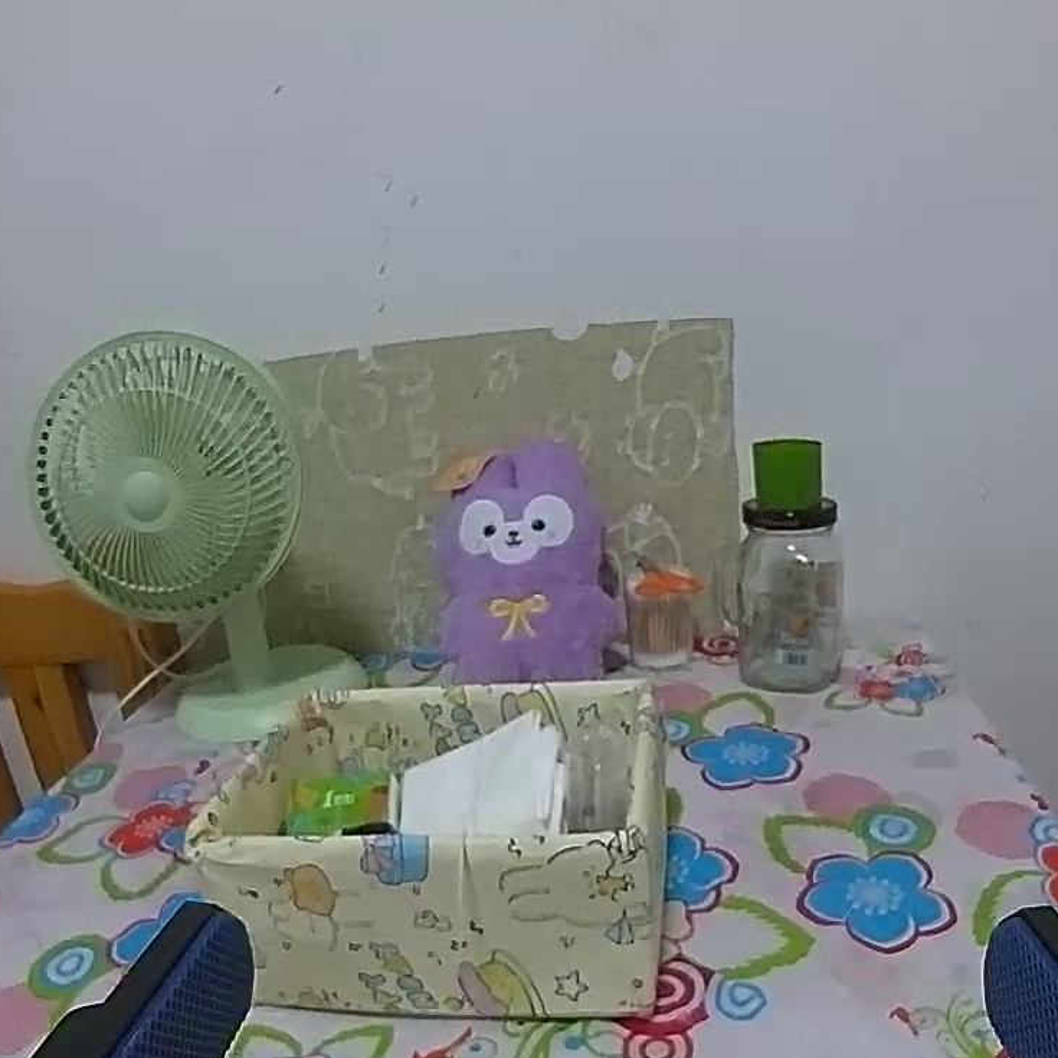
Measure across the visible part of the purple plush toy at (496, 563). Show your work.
Physical size ~ 13.3 cm
Edge pixels: (437, 566), (601, 558)
Size in the image = sqrt((601 - 437)**2 + (566 - 558)**2) = 164 px
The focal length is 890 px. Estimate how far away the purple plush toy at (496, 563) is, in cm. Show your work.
Depth = focal length * physical size / size in the image = 890 * 13.3 / 164 = 72.2 cm
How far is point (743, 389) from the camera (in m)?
0.733
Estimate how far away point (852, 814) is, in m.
0.503
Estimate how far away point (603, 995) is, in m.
0.353
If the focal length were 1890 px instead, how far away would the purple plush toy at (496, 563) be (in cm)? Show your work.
Depth = focal length * physical size / size in the image = 1890 * 13.3 / 164 = 153.3 cm
